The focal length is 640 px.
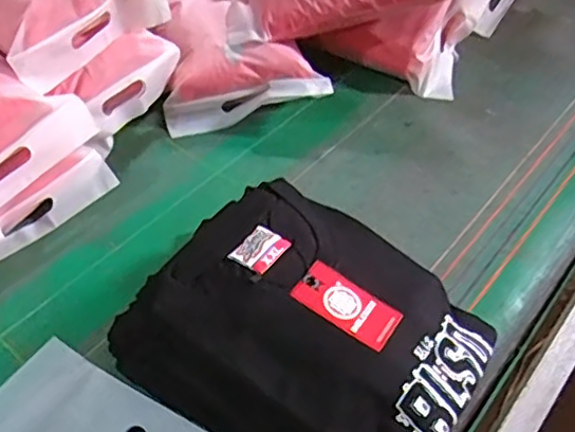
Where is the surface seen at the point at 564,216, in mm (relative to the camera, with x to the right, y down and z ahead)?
(370, 2, 879)

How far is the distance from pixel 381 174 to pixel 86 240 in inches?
15.80

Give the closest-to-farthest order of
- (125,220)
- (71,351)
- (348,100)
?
(71,351), (125,220), (348,100)

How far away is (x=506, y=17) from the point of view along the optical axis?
1.244 metres

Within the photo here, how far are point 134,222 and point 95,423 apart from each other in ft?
0.953

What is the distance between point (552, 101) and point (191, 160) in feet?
2.094

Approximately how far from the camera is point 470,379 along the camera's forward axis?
555 mm

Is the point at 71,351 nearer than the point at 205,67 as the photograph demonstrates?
Yes

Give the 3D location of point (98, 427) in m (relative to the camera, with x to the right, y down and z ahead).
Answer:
(-0.180, 0.202, 0.591)

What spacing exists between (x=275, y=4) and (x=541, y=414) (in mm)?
662

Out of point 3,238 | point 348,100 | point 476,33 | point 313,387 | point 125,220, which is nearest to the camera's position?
point 313,387

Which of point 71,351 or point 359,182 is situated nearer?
point 71,351

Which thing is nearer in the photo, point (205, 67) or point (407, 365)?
point (407, 365)

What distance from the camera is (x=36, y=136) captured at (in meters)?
0.713

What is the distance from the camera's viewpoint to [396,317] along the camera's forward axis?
0.566 m

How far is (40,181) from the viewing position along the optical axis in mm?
787

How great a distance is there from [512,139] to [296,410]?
0.653 meters

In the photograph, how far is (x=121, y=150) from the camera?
889 millimetres

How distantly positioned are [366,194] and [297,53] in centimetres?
26.3

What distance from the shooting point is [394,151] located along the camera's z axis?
36.32 inches

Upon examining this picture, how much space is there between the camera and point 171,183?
0.863 m

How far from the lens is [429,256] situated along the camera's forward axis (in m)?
0.822

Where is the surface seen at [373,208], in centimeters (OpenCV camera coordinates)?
(11.1, -1.0, 84.3)
